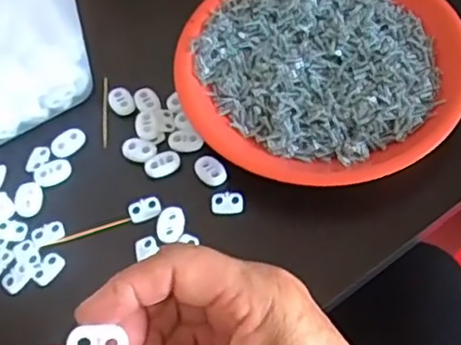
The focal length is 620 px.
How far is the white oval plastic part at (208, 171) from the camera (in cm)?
39.8
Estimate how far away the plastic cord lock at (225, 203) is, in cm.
38.8
